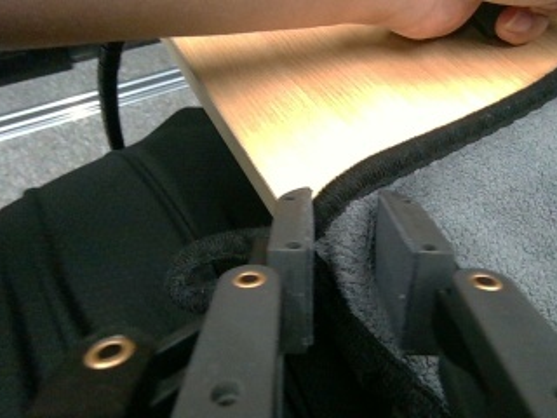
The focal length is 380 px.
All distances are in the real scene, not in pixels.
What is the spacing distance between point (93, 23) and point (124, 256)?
0.291 feet

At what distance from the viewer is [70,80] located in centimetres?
110.7

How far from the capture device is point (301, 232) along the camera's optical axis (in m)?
0.081

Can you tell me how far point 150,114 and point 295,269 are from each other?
104.5cm

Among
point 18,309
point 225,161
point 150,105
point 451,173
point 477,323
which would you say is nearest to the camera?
point 477,323

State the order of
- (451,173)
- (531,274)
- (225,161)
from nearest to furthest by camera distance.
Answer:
(531,274) < (451,173) < (225,161)

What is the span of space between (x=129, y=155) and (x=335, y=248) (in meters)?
0.149

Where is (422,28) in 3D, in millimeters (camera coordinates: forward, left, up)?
(160, -63, 79)

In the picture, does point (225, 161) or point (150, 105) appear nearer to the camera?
point (225, 161)

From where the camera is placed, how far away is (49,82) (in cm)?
110.3

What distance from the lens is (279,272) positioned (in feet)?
0.249

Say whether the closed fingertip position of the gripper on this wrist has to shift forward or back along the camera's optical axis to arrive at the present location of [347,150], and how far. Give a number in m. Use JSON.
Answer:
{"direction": "forward", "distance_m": 0.026}

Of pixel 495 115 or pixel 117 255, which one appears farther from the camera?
pixel 117 255

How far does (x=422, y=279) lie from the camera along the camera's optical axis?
0.074 metres

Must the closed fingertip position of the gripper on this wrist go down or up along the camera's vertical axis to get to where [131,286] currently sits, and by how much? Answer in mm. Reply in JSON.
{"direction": "down", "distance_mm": 23}

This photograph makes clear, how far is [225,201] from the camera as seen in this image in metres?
0.184

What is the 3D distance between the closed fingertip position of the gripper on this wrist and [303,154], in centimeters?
4.0

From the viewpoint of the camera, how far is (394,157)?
0.392ft

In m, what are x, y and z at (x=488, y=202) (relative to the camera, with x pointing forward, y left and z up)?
(0.117, -0.068, 0.002)

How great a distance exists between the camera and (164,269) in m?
0.161

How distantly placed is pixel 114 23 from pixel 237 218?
0.090m

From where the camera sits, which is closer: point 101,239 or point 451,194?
point 451,194

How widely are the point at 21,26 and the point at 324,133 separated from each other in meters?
0.100

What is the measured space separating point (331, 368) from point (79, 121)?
111.3 cm

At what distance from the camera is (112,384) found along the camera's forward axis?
0.056 m

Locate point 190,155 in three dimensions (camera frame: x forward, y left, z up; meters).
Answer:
(0.205, 0.046, 0.028)

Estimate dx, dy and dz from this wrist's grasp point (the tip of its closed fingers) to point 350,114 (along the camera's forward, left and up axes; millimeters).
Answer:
(35, -9, 46)
